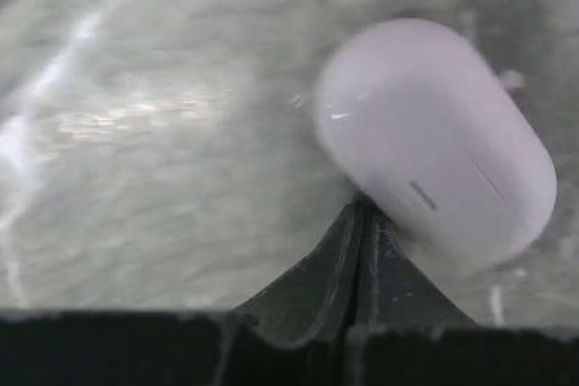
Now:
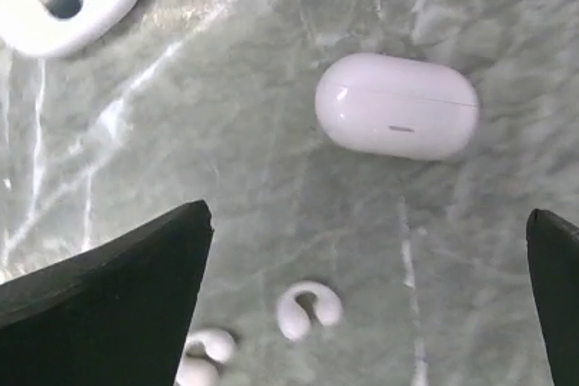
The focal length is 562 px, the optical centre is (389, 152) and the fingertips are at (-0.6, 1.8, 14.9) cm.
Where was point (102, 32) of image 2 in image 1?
out of view
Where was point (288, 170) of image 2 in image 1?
[312, 204]
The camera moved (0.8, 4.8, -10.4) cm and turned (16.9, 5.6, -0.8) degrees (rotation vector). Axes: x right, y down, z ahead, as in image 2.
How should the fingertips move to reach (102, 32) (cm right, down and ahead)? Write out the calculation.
Same point in image 1: out of view, so can't triangulate
Depth by eye ≈ 20.4 cm
Right of the camera ≈ -10.6 cm
Down from the camera ≈ -4.4 cm
Offset = (right, down, depth) - fingertips = (-10.6, -4.4, 20.4) - (-0.6, 1.8, 14.9) = (-10.0, -6.2, 5.5) cm
Would closing now pinch that exact spot? no
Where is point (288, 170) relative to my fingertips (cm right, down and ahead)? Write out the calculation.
Same point in image 1: (312, 204)
Lens distortion: small
With the camera's turn undone = (312, 204) rotated by (-16.9, -5.6, 0.8) degrees = (245, 383)
Shift in y = 383 - 170 = 213 px
Pixels from centre = 383 - 152 = 231 px
Depth = (focal length * move down - pixels from centre * move ahead) / shift = (562 * 4.8 - 231 * (-10.4)) / 213 = (2697.6 - (-2402.4)) / 213 = 5100 / 213 = 23.9 cm
Right of the camera = (x - centre x) * depth / focal length = (288 - 389) * 23.9 / 562 = -4.3 cm
Down from the camera = (y - centre y) * depth / focal length = (170 - 152) * 23.9 / 562 = 0.8 cm
Offset = (right, down, depth) - fingertips = (-4.3, 0.8, 23.9) - (-0.6, 1.8, 14.9) = (-3.7, -1.0, 9.0) cm
Would closing now pinch that exact spot? no
